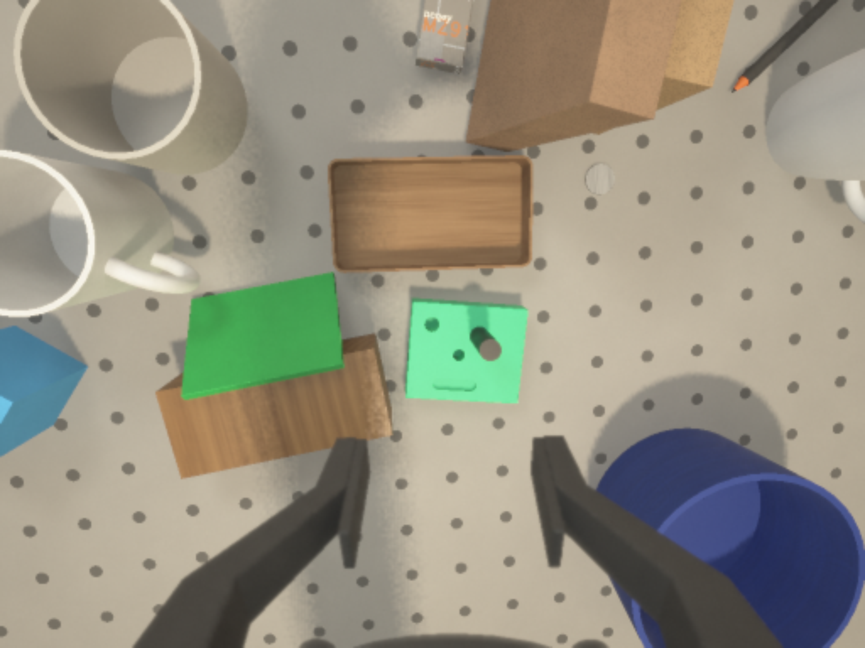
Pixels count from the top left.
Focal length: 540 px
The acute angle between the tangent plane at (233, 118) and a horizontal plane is 90 deg.
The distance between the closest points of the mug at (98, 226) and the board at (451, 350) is 133 mm.
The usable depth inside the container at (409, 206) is 24 mm.
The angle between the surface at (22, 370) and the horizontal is 90 deg.
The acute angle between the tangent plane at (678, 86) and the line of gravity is 2 deg.
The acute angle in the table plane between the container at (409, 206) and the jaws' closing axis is 0 deg.
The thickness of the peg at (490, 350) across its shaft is 14 mm.
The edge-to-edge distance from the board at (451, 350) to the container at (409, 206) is 21 mm.
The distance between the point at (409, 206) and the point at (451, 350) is 103 mm.
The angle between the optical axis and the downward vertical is 12 deg.
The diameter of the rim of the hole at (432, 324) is 10 mm.
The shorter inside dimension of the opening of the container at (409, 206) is 68 mm.
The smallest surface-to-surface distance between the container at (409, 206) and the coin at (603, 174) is 44 mm.
